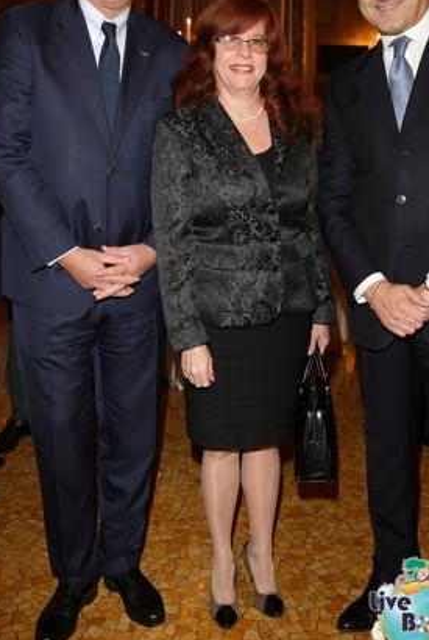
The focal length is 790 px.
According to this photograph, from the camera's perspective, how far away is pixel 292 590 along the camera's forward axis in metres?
2.95

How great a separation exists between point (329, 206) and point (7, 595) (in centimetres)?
183

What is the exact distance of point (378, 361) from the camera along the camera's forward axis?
2.46m

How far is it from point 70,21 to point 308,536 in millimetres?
2204

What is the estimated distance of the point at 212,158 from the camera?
234 centimetres

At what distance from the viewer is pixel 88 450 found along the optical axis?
8.86 ft

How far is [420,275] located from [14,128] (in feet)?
4.22

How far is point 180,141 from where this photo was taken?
2.33 metres

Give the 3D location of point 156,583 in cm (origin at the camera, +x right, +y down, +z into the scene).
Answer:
(-21, 98, 302)

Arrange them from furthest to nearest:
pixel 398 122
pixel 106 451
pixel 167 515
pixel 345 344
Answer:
pixel 345 344, pixel 167 515, pixel 106 451, pixel 398 122

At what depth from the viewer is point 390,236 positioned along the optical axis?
2.30 m

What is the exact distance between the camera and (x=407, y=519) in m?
2.60

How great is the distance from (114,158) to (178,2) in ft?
40.8

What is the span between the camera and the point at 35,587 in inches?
119

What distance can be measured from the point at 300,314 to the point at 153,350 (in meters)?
0.53

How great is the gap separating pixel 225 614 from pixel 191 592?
0.25 metres

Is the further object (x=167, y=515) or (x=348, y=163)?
(x=167, y=515)

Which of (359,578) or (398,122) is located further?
(359,578)

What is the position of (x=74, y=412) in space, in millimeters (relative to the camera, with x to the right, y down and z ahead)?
(-458, 302, 2622)

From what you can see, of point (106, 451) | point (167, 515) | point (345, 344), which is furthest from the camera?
point (345, 344)

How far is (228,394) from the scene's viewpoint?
2.53m

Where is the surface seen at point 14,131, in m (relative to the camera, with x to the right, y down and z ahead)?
(-0.60, -0.56, 2.35)
